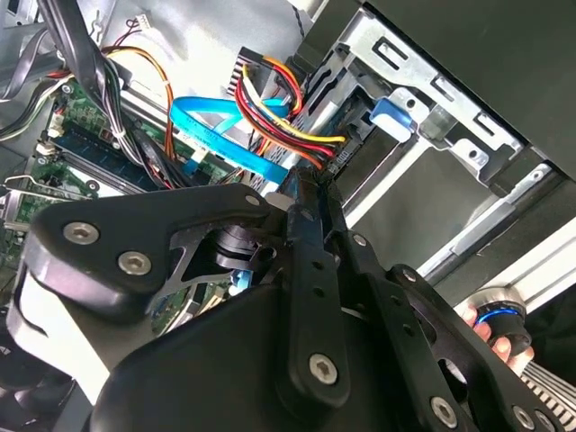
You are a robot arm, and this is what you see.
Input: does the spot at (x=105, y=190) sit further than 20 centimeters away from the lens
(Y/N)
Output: Y
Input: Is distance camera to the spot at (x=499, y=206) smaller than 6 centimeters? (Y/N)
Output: N
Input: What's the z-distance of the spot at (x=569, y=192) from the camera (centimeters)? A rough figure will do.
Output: 14
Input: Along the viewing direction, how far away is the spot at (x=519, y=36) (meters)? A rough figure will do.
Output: 0.11
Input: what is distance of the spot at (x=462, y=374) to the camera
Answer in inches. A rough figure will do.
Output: 4
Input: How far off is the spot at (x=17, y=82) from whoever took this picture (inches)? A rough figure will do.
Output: 8
